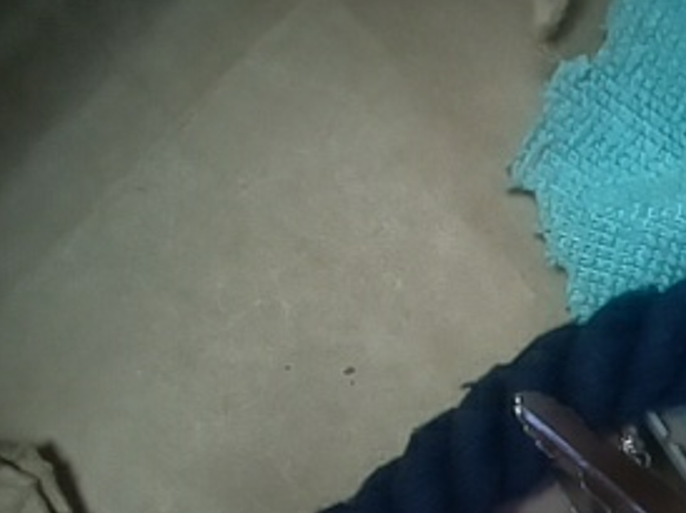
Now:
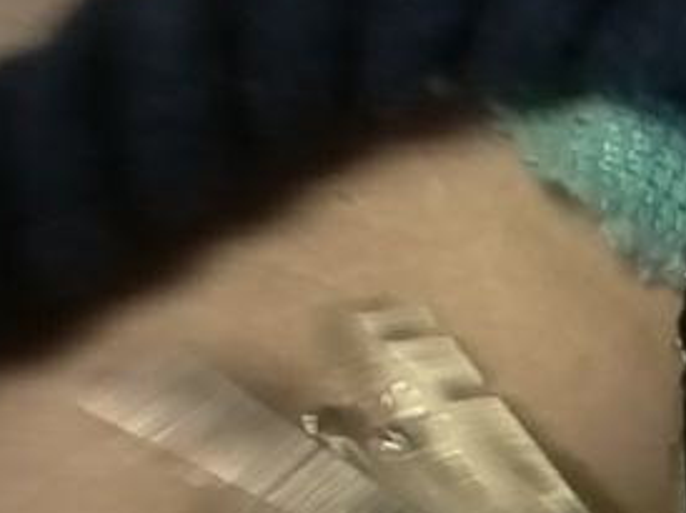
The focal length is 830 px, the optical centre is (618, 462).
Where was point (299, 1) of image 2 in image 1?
[595, 388]
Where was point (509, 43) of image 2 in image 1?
out of view
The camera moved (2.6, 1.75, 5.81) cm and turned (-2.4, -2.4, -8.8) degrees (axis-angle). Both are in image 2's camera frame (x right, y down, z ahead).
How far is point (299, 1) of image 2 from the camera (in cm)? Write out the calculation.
Same point in image 1: (595, 388)
Lens distortion: too large to triangulate
Depth by eye ≈ 5.6 cm
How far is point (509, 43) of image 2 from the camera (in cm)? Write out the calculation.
Same point in image 1: out of view, so can't triangulate
Depth by eye ≈ 6.0 cm
